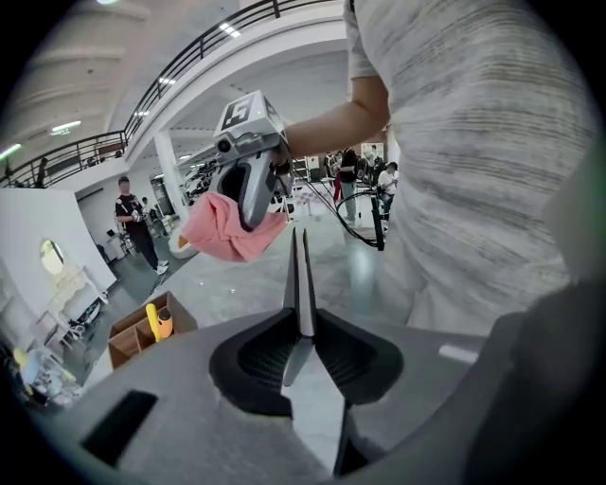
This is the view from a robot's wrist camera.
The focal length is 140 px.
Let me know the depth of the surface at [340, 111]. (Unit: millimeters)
About 209mm.
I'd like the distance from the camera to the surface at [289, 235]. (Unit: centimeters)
About 60.0cm.
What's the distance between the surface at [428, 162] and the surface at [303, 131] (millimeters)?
About 200mm.
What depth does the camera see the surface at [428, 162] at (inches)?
About 5.6in.
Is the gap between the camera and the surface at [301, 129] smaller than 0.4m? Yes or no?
Yes.
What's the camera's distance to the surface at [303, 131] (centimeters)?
About 21.3cm.
